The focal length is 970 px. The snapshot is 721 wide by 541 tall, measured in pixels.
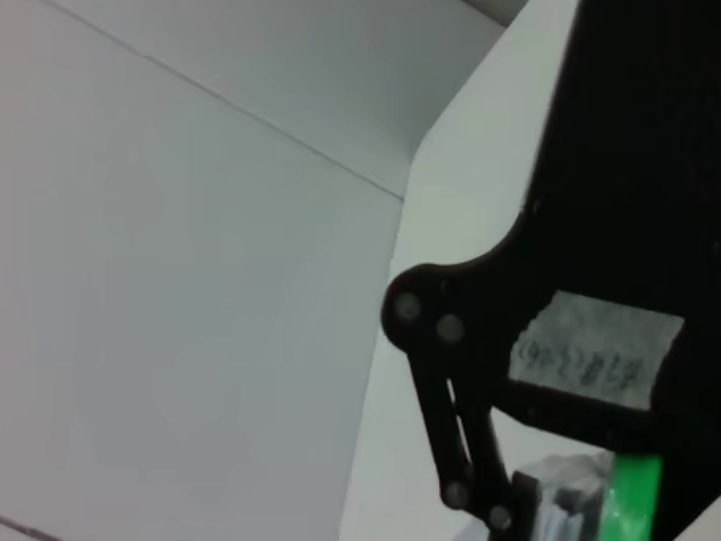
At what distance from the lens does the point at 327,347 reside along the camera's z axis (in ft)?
2.255

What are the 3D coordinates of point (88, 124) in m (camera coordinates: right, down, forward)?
(-0.192, -0.103, 0.676)

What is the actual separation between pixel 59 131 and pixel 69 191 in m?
0.049

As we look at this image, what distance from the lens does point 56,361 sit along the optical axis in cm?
58.4

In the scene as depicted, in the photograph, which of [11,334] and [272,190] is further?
[272,190]

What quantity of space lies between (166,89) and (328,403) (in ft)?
0.873

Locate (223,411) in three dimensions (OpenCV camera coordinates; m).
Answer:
(-0.088, 0.090, 0.622)

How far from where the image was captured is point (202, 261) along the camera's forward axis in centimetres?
66.9

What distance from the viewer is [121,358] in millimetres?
606

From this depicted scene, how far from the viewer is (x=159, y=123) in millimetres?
708

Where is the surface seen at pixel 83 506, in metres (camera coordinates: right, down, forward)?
(-0.157, 0.134, 0.552)

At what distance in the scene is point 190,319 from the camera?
643 mm

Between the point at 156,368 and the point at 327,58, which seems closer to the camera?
the point at 156,368

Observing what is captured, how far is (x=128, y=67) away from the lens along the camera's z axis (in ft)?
2.353

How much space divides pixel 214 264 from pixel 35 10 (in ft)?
0.763

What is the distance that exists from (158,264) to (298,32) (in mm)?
280

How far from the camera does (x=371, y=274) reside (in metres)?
0.739

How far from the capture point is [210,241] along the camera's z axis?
681 millimetres

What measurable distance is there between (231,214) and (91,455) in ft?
0.689

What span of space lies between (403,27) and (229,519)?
50.1 centimetres
